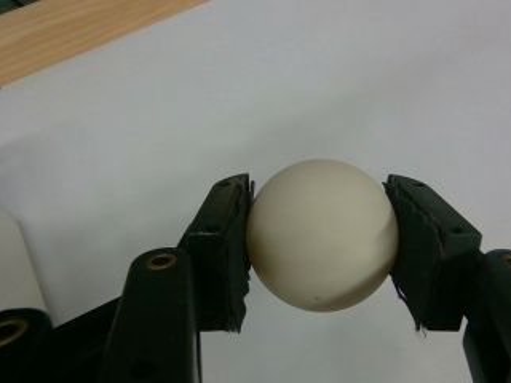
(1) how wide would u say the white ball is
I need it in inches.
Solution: 1.5 inches
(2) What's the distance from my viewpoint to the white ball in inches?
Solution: 3.2 inches
